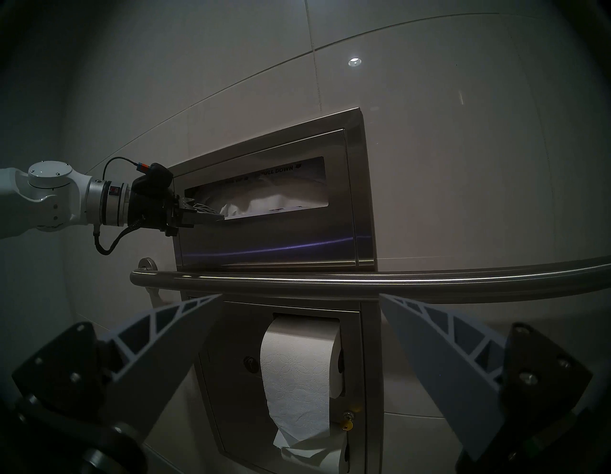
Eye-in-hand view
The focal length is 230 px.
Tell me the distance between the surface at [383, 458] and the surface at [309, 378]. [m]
0.240 metres.
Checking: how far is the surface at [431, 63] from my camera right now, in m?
0.273 metres.
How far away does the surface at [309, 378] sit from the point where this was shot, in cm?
32.3 centimetres.
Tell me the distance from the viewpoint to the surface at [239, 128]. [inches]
16.4 inches.
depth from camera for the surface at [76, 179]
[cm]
29.5 centimetres.
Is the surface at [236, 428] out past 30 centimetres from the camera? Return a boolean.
True
